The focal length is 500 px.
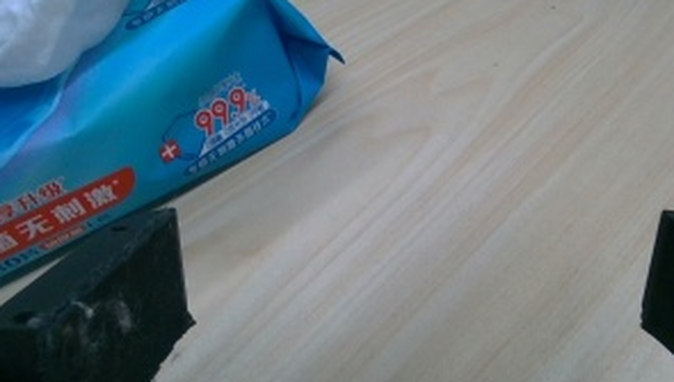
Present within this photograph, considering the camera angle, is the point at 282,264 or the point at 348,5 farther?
the point at 348,5

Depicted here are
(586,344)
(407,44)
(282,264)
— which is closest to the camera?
(586,344)

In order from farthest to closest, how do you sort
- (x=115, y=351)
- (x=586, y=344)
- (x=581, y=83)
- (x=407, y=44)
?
(x=407, y=44)
(x=581, y=83)
(x=586, y=344)
(x=115, y=351)

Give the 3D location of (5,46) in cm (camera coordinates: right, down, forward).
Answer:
(-8.3, -3.6, 13.1)

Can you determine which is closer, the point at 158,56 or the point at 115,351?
the point at 115,351

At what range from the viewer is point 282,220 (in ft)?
0.57

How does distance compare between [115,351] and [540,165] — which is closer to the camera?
[115,351]

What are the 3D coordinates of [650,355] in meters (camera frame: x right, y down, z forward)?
(0.087, 0.046, 0.131)

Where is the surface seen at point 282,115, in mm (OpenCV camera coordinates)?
(-20, -29, 191)

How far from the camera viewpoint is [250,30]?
0.16 meters

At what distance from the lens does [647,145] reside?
181mm

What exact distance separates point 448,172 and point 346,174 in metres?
0.04

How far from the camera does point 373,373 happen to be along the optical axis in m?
0.14

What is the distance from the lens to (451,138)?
191 mm

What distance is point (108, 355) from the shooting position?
6.9 centimetres

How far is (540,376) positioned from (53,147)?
0.15 metres

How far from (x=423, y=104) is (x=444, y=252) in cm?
7.3

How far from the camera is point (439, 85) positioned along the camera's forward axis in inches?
8.34

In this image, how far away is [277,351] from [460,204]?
0.255 feet

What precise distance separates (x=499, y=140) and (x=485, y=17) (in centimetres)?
8.7

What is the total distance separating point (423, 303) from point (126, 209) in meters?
0.10

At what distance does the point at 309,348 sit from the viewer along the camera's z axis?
0.467 feet

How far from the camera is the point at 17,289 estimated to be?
0.16 m
